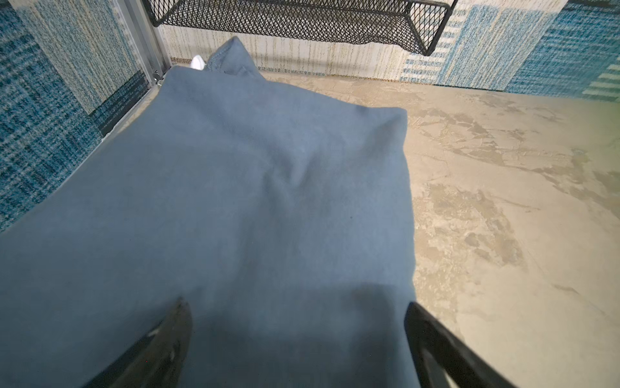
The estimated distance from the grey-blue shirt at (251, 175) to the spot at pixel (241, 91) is 8.0 cm.
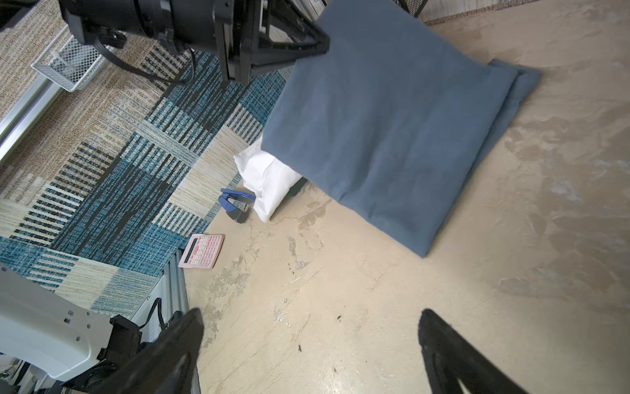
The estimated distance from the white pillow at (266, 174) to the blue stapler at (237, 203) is 14.5 cm.
